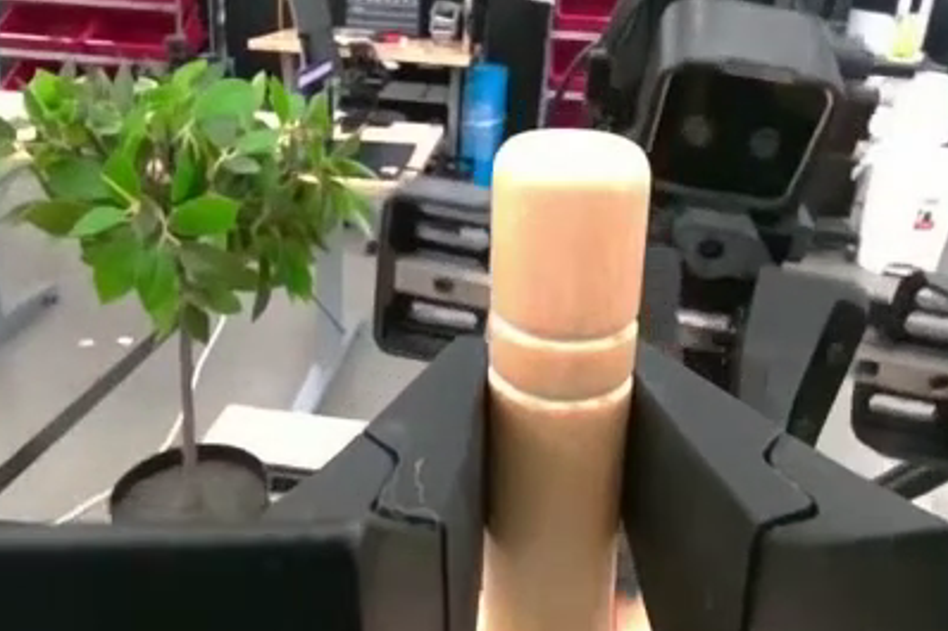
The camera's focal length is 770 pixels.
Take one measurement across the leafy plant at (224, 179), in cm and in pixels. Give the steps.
Physical size ≈ 20.6 cm
Opposite edges: (92, 283), (325, 101)
Apparent size = √((325 − 92)² + (283 − 101)²) = 296 px
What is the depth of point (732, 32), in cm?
20.9
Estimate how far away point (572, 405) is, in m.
0.081
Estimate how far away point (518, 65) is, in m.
4.693
